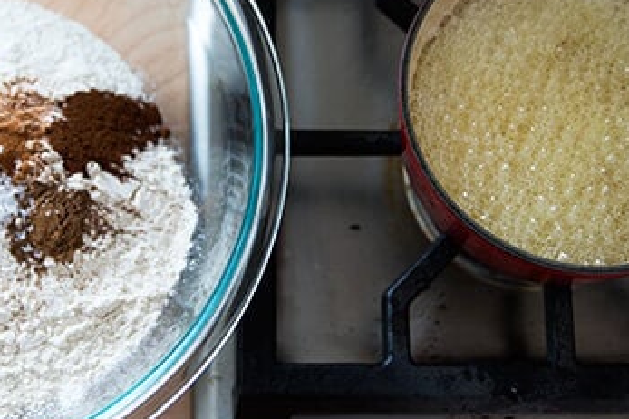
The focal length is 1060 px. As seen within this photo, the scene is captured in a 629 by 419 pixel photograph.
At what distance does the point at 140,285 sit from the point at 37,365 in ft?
0.24

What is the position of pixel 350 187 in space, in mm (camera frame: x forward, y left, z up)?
(677, -23, 14)

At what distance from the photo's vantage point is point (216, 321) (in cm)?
60

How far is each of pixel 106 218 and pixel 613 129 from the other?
288mm

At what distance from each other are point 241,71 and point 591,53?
207mm

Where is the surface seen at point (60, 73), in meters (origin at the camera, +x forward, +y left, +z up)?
(0.63, 0.15, 0.08)

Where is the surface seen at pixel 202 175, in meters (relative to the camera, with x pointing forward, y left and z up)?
(0.66, 0.07, 0.02)

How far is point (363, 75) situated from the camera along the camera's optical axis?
27.0 inches

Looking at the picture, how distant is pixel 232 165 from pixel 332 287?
98 mm

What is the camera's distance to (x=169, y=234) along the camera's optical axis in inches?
24.5

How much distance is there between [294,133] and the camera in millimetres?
638

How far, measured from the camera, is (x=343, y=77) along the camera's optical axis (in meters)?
0.68

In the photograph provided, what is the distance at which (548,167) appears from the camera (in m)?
0.58

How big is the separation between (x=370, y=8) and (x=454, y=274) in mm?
182

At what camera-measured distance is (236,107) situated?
66 cm

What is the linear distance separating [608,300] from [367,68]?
0.70 ft

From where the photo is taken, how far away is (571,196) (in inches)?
22.8

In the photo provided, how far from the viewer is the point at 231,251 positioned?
2.06 feet
